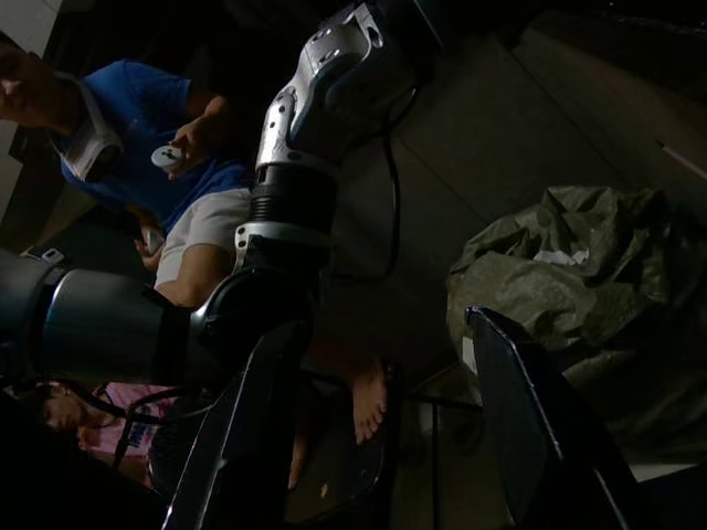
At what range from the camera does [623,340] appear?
70.4cm

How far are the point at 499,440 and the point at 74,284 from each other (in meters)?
0.27

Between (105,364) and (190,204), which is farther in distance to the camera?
(190,204)

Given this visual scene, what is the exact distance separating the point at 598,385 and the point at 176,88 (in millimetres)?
1108

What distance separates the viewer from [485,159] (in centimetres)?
104.7

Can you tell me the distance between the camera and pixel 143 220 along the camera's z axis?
1239 mm

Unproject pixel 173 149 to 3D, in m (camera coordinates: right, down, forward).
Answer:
(-0.411, -0.241, 1.023)

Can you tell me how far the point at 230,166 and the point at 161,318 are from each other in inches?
36.78

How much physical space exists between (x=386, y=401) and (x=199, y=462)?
0.97 m

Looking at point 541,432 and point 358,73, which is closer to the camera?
point 541,432

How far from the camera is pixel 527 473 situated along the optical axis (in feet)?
0.23

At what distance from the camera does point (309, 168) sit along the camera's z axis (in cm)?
28.8

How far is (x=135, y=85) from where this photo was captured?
109.6 cm

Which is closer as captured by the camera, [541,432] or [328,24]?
[541,432]

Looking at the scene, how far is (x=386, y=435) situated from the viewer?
0.93 metres

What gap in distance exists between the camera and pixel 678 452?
80.0cm

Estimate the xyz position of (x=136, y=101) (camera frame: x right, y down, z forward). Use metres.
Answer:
(-0.534, -0.378, 1.099)

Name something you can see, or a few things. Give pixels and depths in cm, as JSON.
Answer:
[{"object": "crumpled dark green bag", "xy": [580, 298], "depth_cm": 71.7}]
